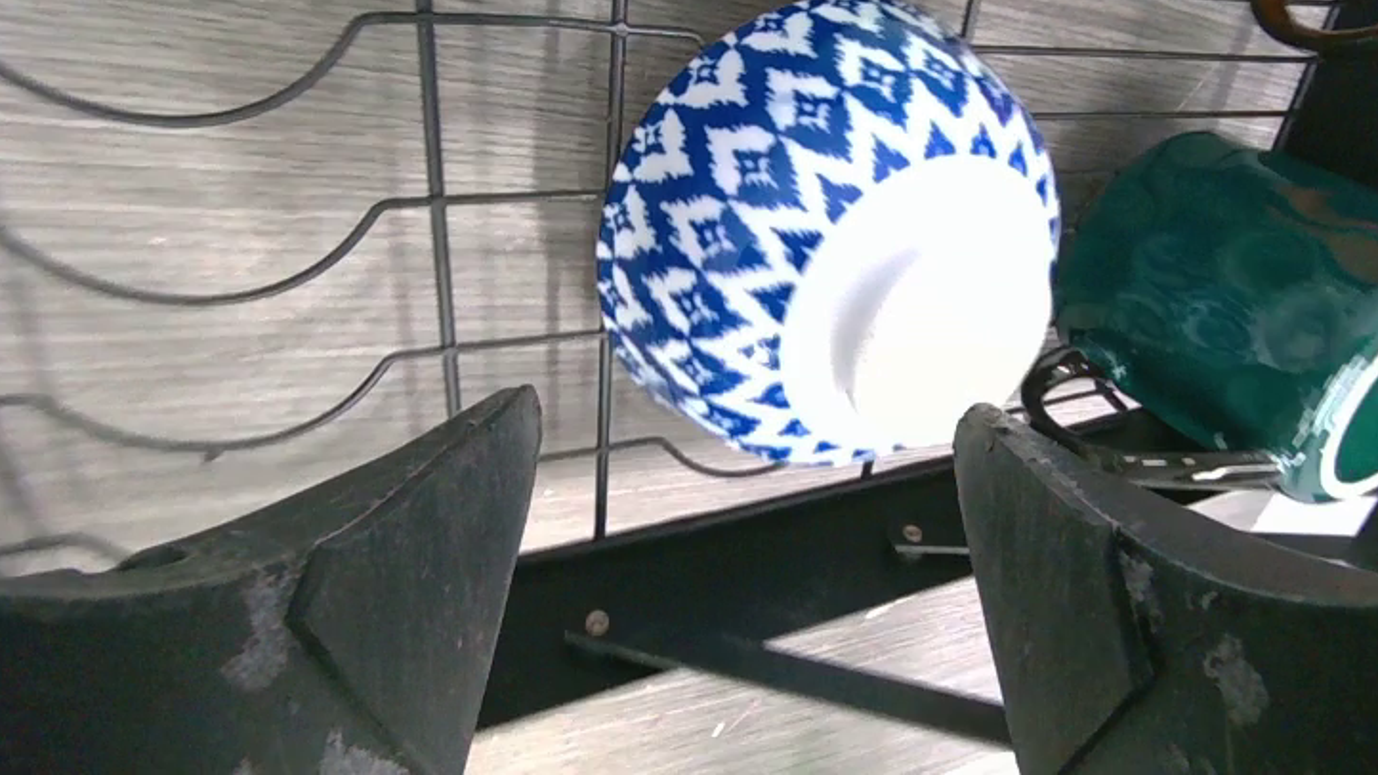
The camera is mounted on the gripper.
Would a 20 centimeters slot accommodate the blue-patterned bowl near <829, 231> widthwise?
yes
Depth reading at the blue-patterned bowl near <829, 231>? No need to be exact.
about 16 centimeters
